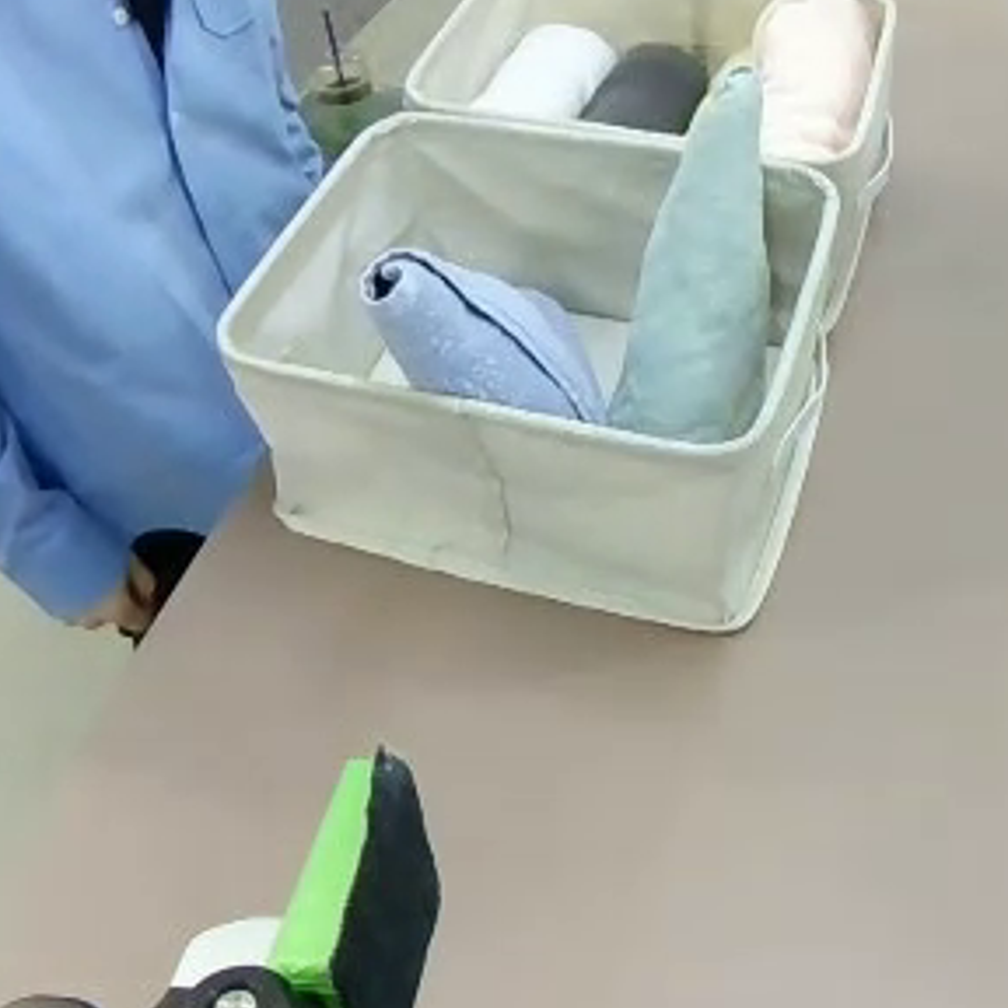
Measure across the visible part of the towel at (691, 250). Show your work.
Physical size ~ 6.4 cm
Opposite edges: (648, 240), (767, 268)
Size in pixels = sqrt((767 - 648)**2 + (268 - 240)**2) = 122 px
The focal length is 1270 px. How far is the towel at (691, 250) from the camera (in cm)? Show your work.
Depth = focal length * physical size / size in pixels = 1270 * 6.4 / 122 = 66.6 cm
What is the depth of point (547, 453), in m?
0.574
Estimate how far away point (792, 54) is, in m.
0.770
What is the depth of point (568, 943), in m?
0.531
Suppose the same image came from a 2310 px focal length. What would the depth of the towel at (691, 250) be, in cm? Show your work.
Depth = focal length * physical size / size in pixels = 2310 * 6.4 / 122 = 121.2 cm
